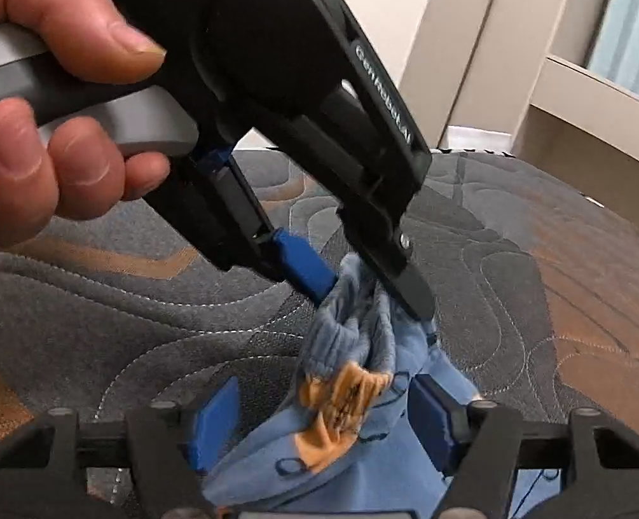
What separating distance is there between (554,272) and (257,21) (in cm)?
33.7

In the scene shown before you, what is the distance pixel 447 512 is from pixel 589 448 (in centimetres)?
3.2

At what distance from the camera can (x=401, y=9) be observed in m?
1.81

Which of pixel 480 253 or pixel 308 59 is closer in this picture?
pixel 308 59

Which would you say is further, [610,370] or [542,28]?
[542,28]

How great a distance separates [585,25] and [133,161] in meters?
2.20

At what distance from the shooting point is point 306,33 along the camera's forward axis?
9.9cm

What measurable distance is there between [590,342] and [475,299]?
91 millimetres

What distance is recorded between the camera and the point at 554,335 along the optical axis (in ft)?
0.87

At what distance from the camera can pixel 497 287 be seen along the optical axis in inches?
11.66

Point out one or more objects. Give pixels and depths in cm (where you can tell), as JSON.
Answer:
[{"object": "quilted mattress", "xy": [604, 313], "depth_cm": 32.5}, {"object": "blue pants", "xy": [358, 440]}]

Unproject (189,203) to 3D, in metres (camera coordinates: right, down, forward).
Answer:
(-0.047, -0.021, 0.166)

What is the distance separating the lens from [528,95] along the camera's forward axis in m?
1.55

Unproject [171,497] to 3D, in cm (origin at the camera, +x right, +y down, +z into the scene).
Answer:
(-2.2, 3.4, 6.0)

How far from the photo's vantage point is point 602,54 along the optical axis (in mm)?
1685

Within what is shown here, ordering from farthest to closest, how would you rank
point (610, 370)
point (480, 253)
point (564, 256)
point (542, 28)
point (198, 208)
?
point (542, 28), point (564, 256), point (480, 253), point (610, 370), point (198, 208)

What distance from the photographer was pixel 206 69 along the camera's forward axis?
113 millimetres

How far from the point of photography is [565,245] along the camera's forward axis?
1.414 ft
